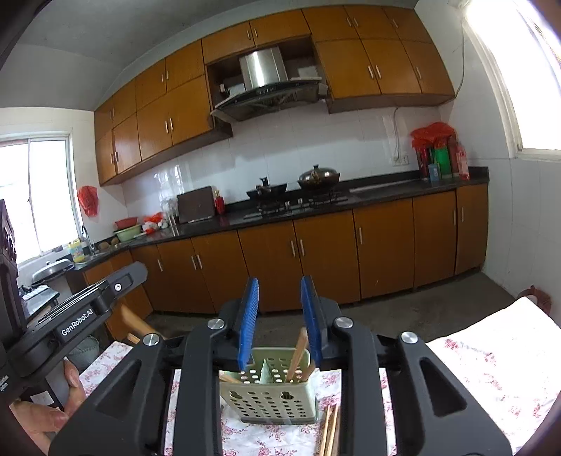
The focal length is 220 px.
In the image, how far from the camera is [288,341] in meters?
1.26

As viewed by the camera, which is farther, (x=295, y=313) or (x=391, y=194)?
(x=295, y=313)

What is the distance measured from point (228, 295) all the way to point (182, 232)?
1.985 feet

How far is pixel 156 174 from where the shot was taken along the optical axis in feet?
6.79

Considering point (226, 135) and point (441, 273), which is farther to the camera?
point (226, 135)

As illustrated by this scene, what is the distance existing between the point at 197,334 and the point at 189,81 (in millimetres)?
1978

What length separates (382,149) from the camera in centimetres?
165.3

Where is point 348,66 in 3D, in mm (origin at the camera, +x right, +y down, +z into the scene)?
(502, -1183, 1203)

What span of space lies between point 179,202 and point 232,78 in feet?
4.41

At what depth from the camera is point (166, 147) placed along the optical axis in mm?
1572

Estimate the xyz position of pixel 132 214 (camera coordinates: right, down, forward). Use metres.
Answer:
(-1.840, -0.169, 2.249)

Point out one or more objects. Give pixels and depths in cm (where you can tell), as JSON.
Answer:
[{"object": "wooden chair", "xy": [135, 328]}, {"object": "floral cloth", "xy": [491, 368]}, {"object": "pale green perforated utensil holder", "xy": [270, 396], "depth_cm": 21.4}]

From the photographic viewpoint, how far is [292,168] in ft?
5.98

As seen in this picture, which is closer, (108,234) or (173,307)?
(173,307)

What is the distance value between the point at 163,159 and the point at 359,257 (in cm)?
198.0

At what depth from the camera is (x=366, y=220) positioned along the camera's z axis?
1.27m

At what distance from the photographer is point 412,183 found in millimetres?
1443

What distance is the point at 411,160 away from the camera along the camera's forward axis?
1619 mm
